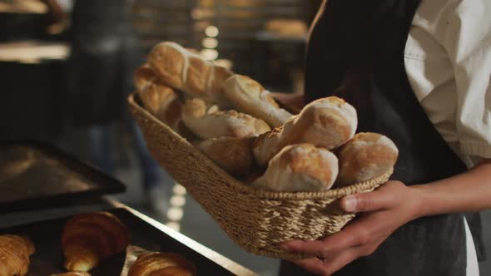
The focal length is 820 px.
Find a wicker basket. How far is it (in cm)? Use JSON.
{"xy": [243, 199], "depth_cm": 95.0}
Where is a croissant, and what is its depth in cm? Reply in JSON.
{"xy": [92, 239], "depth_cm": 116.4}
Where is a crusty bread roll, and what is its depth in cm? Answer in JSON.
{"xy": [311, 128], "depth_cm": 92.7}
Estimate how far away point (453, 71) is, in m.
1.087
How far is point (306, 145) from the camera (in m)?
0.914
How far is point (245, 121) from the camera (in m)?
1.108
